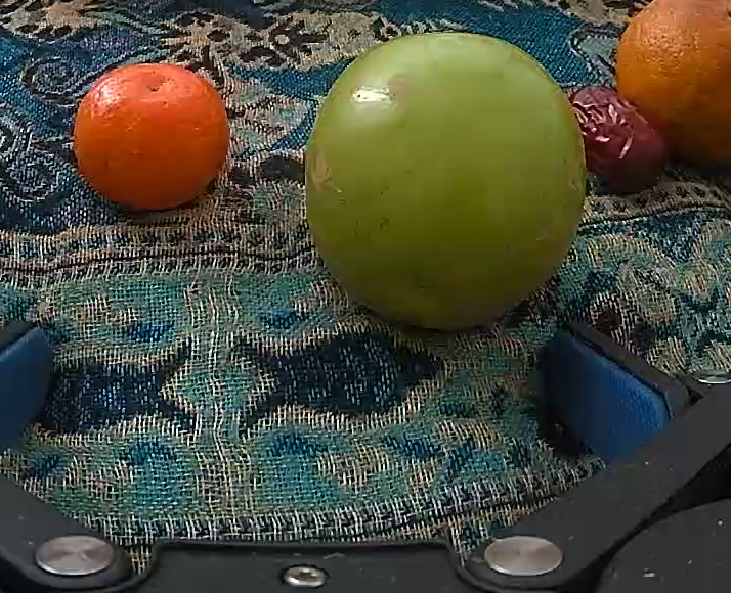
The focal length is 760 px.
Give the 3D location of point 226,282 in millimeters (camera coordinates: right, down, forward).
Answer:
(-29, -3, 161)

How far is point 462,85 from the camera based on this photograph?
0.439 feet

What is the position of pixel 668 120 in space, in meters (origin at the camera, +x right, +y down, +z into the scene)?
(0.080, -0.043, 0.186)

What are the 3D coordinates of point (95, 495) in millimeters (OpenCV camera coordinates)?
(-47, 37, 129)

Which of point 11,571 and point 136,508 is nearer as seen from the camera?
point 11,571

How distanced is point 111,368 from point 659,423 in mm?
101

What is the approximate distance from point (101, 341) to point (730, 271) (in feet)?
0.477

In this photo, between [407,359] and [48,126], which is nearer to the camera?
[407,359]

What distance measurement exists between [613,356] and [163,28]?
0.162 metres

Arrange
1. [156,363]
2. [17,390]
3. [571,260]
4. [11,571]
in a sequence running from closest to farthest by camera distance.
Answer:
[11,571] → [17,390] → [156,363] → [571,260]

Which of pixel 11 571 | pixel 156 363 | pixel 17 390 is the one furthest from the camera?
pixel 156 363

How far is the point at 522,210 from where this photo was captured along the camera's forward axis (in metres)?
0.135

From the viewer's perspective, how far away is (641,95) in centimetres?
18.8

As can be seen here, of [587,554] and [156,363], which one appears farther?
[156,363]

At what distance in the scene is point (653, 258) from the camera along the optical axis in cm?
17.5

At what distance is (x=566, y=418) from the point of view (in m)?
0.140

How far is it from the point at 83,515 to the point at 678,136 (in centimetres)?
16.6

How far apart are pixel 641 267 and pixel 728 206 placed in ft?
0.125

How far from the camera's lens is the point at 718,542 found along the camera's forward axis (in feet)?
0.209

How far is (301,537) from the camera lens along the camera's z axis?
0.130 meters

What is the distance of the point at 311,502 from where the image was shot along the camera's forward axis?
134 mm

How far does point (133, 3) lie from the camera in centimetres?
22.0
